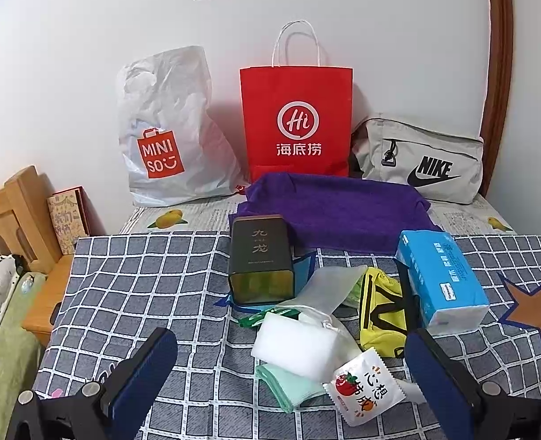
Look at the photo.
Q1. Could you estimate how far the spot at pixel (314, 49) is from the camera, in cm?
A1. Close to 56.7 centimeters.

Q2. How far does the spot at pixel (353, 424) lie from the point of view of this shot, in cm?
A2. It's 20.0 centimeters away.

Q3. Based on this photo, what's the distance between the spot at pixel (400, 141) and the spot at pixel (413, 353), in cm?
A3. Looks like 57.0 centimeters.

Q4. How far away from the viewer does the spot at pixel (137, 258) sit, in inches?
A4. 16.8 inches from the camera.

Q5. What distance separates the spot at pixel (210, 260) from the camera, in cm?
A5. Close to 40.6 centimeters.

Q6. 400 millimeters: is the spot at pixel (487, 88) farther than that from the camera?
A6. Yes.

